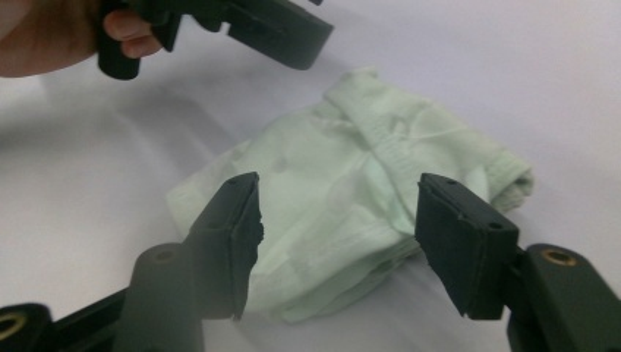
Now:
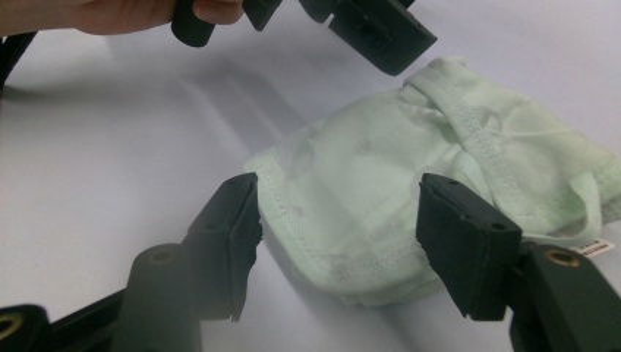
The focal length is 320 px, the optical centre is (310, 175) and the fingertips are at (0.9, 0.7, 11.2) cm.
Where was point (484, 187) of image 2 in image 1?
[388, 190]
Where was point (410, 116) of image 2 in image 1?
[322, 129]
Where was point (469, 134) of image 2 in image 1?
[379, 140]
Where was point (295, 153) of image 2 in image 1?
[217, 177]
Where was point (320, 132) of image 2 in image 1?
[244, 153]
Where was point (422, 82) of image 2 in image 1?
[335, 95]
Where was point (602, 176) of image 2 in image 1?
[493, 168]
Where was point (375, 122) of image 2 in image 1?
[290, 139]
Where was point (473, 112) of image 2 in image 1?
[381, 119]
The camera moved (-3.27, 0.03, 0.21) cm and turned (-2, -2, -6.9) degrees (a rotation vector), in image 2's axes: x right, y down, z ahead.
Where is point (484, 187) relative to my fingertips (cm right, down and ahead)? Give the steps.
Same point in image 1: (388, 190)
Lens distortion: small
Corrected for the turn = (388, 190) rotated by (2, 2, 6.9) degrees = (398, 189)
Shift in x = 398 - 484 = -86 px
Pixels from centre = 398 - 310 = 88 px
Depth = (focal length · move right - pixels from centre · move ahead) / shift = (320 · (-3.27) - 88 · 0.21) / (-86) = (-1046.4 - 18.48) / (-86) = -1064.88 / (-86) = 12.4 cm
Right of the camera = (x - centre x) · depth / focal length = (484 - 310) · 12.4 / 320 = 6.7 cm
Down from the camera = (y - centre y) · depth / focal length = (187 - 175) · 12.4 / 320 = 0.5 cm
Offset = (right, down, depth) - fingertips = (6.7, 0.5, 12.4) - (0.9, 0.7, 11.2) = (5.8, -0.2, 1.2) cm
Between the fingers? no
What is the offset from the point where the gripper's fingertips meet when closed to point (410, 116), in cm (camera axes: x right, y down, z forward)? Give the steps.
Same point in image 1: (322, 129)
Lens distortion: small
Corrected for the turn = (322, 129) rotated by (2, 2, 6.9) degrees = (339, 120)
Shift in x = 339 - 410 = -71 px
Pixels from centre = 339 - 310 = 29 px
Depth = (focal length · move right - pixels from centre · move ahead) / shift = (320 · (-3.27) - 29 · 0.21) / (-71) = (-1046.4 - 6.09) / (-71) = -1052.49 / (-71) = 14.8 cm
Right of the camera = (x - centre x) · depth / focal length = (410 - 310) · 14.8 / 320 = 4.6 cm
Down from the camera = (y - centre y) · depth / focal length = (116 - 175) · 14.8 / 320 = -2.7 cm
Offset = (right, down, depth) - fingertips = (4.6, -2.7, 14.8) - (0.9, 0.7, 11.2) = (3.7, -3.4, 3.6) cm
Between the fingers? no
